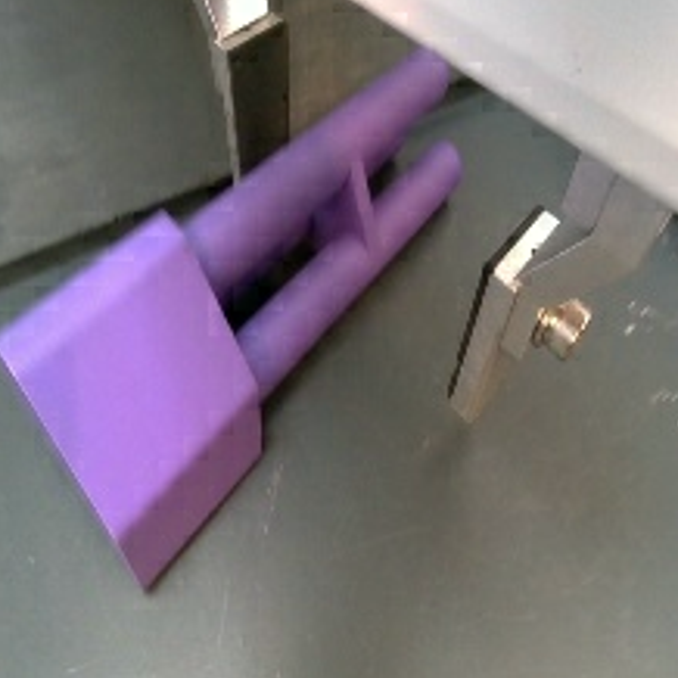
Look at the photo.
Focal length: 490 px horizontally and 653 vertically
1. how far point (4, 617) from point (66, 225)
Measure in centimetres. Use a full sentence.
The real-world distance between point (4, 617) and point (66, 225) is approximately 9.3 centimetres.
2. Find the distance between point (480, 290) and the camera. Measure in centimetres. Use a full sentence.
The estimated depth of point (480, 290) from the camera is 11.4 centimetres.
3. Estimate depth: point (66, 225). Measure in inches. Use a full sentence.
In this image, the depth of point (66, 225) is roughly 6.3 inches.
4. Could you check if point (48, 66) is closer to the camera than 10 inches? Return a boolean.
true
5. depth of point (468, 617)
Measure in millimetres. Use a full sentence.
Measured from the camera, point (468, 617) is 120 millimetres away.
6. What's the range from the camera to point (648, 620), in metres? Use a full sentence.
Point (648, 620) has a depth from the camera of 0.123 metres.
